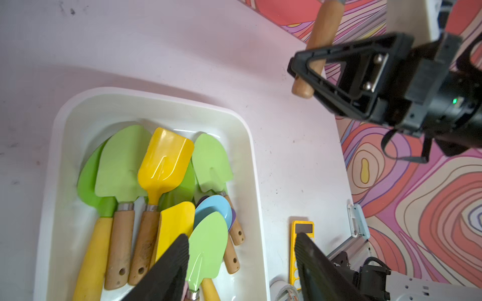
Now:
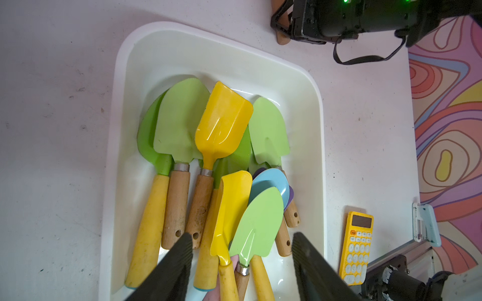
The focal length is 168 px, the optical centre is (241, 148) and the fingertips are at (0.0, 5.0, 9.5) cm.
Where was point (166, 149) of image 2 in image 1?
[108, 192]
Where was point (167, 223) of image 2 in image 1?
[110, 264]
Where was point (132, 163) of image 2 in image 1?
[72, 210]
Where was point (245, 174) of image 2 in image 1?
[187, 205]
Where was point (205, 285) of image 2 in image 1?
out of view
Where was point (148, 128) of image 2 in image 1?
[90, 174]
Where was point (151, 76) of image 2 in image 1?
[92, 127]
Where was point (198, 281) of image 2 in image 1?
out of view
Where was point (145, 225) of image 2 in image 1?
[86, 269]
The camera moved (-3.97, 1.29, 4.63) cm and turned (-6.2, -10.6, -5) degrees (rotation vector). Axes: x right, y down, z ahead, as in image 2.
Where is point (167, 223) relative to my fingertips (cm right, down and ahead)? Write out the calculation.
Match in image 1: (110, 264)
Lens distortion: small
With the camera's turn undone = (110, 264) rotated by (6.2, 10.6, 5) degrees = (153, 220)
Parallax in x = 153 - 167 = -14 px
Pixels from centre = 153 - 241 = -88 px
Depth = (focal length · move right - pixels from centre · move ahead) / parallax = (168 · (-3.97) - (-88) · 4.63) / (-14) = (-666.96 - (-407.44)) / (-14) = -259.52 / (-14) = 18.5 cm
Right of the camera ≈ -8.2 cm
Down from the camera ≈ 7.8 cm
From the fingertips = (right, down, depth) - fingertips = (-8.2, 7.8, 18.5) - (0.0, 5.0, 9.5) = (-8.2, 2.8, 9.0) cm
Is that point where the fingertips would close? no
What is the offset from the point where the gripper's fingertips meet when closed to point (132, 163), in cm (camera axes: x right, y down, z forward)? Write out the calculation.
Match in image 1: (72, 210)
Lens distortion: small
With the camera's turn undone = (72, 210) rotated by (6.2, 10.6, 5) degrees = (125, 172)
Parallax in y = 172 - 163 = 9 px, too small to triangulate
Depth ≈ 18.7 cm
Right of the camera = (x - centre x) · depth / focal length = (132 - 241) · 18.7 / 168 = -12.1 cm
Down from the camera = (y - centre y) · depth / focal length = (163 - 148) · 18.7 / 168 = 1.7 cm
From the fingertips = (right, down, depth) - fingertips = (-12.1, 1.7, 18.7) - (0.0, 5.0, 9.5) = (-12.1, -3.3, 9.2) cm
Is that point where the fingertips would close? no
